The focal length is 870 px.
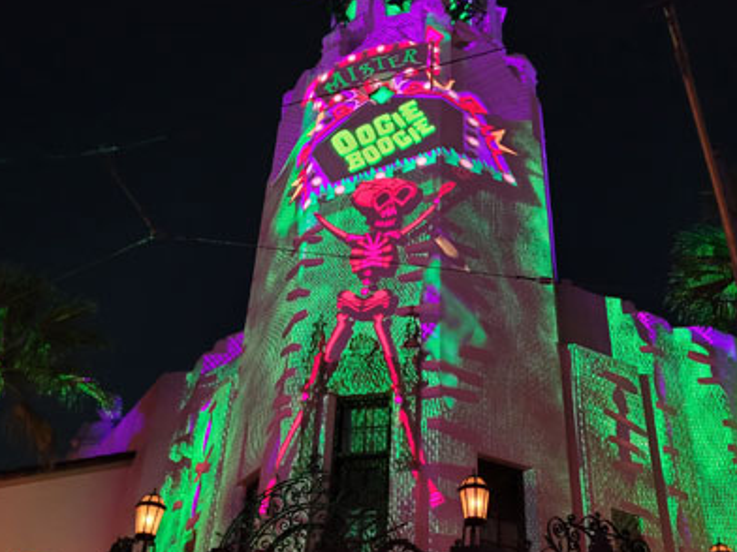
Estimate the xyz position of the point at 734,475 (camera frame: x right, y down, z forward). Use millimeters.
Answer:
(8073, 4419, 18962)

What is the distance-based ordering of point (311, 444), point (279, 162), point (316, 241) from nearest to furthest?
1. point (311, 444)
2. point (316, 241)
3. point (279, 162)

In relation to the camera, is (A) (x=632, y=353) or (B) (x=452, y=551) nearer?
(B) (x=452, y=551)

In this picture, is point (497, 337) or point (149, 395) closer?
point (497, 337)

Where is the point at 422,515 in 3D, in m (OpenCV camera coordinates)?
(0.94, 4.20, 15.15)

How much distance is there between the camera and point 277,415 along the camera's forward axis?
17515mm

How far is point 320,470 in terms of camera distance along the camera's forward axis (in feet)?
52.0

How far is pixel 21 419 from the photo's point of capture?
19426mm

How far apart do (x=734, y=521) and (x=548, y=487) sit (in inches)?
195

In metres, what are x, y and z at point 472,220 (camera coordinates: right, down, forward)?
(2.32, -1.23, 19.29)

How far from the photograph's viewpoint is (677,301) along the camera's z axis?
61.8 ft

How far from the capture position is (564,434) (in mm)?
17611

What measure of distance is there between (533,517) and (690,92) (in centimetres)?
836

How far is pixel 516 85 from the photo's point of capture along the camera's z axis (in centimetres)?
2214

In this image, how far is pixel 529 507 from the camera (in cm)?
1622

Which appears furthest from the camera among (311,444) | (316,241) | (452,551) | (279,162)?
(279,162)

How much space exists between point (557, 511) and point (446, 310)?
4.47m

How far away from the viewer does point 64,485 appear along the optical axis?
900 inches

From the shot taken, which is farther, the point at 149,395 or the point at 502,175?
the point at 149,395

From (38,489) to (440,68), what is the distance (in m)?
14.9

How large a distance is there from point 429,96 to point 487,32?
4.94 m

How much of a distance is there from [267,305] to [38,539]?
8549mm

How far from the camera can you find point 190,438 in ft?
72.8
